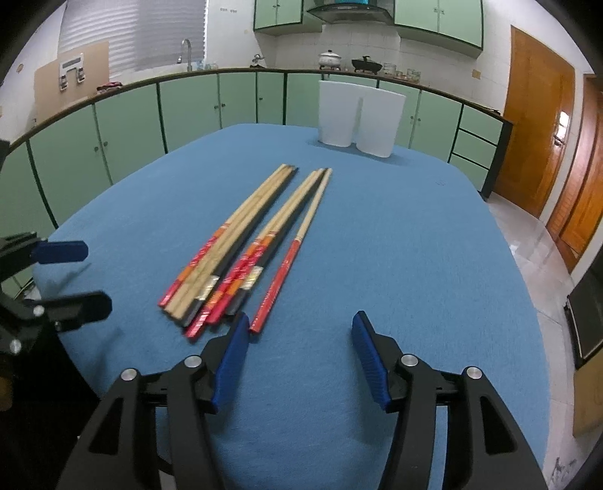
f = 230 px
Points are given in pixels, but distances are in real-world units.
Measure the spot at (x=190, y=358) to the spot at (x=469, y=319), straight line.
17.2 centimetres.
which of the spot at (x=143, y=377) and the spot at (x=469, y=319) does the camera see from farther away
The spot at (x=469, y=319).
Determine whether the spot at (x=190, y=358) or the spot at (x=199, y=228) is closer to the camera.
The spot at (x=190, y=358).
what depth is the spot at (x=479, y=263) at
17.5 centimetres.
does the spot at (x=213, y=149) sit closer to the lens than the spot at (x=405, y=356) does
Nope.
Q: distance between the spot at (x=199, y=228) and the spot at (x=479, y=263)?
26.4 centimetres.
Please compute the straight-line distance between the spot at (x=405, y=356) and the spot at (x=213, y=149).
41.7 centimetres.
